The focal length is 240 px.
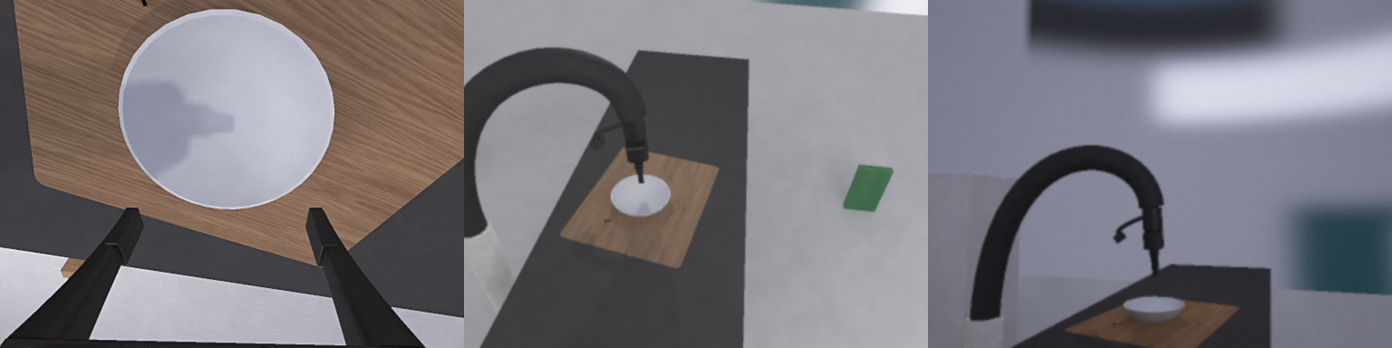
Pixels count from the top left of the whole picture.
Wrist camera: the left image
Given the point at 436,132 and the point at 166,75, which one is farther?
the point at 436,132

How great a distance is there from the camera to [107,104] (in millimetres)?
224

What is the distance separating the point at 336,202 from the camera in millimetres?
290

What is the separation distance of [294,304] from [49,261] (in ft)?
6.820

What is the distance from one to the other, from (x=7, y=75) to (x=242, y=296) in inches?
87.62

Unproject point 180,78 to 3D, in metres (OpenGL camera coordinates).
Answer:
(-0.043, 0.080, -0.198)

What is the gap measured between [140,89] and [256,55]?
0.309 feet

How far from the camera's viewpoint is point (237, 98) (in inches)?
8.35

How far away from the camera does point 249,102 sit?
0.702ft

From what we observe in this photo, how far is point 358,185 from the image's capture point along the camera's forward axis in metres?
0.273

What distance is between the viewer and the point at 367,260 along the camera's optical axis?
1.193ft

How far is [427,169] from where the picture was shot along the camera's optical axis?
25.6 centimetres

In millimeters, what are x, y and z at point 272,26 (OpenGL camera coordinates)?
(25, 90, -145)

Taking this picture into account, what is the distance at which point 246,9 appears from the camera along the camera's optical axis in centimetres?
17.5

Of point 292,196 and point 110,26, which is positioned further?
point 292,196

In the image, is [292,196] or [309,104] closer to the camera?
[309,104]

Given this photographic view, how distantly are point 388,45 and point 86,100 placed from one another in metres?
0.265
